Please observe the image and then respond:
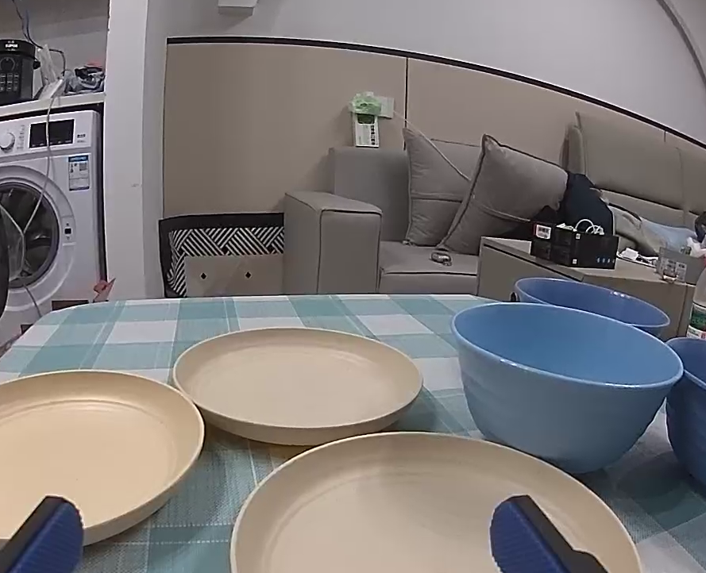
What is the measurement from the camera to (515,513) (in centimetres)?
9.7

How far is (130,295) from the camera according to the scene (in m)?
1.483

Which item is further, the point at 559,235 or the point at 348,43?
the point at 348,43

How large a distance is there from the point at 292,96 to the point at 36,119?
106.1cm

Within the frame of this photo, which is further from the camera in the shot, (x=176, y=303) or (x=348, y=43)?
(x=348, y=43)

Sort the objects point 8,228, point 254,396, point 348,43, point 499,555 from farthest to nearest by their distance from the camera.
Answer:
1. point 348,43
2. point 8,228
3. point 254,396
4. point 499,555

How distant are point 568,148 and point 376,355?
232.5cm

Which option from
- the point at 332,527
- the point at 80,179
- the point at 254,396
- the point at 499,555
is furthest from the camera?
the point at 80,179

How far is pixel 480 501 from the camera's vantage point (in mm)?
251

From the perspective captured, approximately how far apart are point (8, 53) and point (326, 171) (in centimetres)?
137.3

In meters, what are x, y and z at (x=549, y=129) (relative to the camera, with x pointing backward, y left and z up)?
(-2.284, -1.021, 0.825)

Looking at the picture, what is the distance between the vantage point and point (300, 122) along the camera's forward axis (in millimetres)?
2001

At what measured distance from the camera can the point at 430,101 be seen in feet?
6.937

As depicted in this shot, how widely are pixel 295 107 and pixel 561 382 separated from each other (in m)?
1.954

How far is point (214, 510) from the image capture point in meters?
0.239

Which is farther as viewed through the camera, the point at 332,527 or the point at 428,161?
the point at 428,161

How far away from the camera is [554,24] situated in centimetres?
219.3

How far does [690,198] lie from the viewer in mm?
2481

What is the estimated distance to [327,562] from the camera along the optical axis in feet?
0.657

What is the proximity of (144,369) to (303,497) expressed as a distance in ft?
0.804

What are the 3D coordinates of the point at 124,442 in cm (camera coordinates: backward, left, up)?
(-28.6, 15.1, -10.1)

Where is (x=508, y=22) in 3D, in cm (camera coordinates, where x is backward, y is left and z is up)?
(-213.7, -81.9, 135.6)

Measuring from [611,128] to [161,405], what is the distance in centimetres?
266.5
